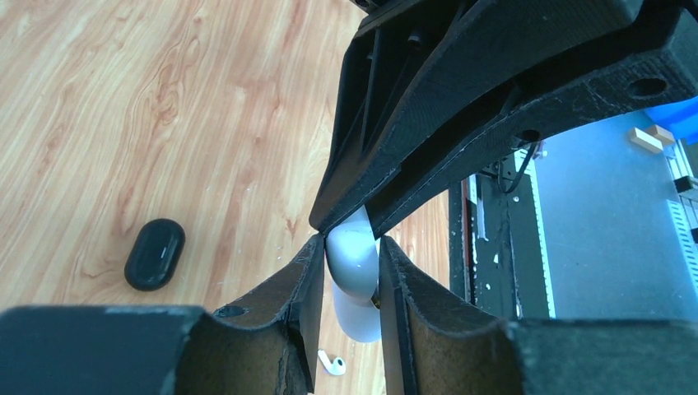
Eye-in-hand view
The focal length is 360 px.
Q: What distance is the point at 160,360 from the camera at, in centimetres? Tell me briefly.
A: The point at 160,360 sits 3.2 centimetres from the camera.
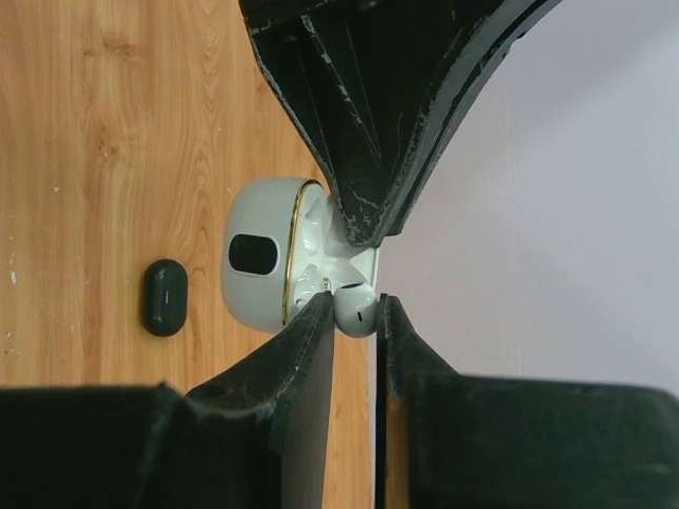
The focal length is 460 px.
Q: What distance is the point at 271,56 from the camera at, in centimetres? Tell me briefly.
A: The point at 271,56 sits 13.3 centimetres from the camera.
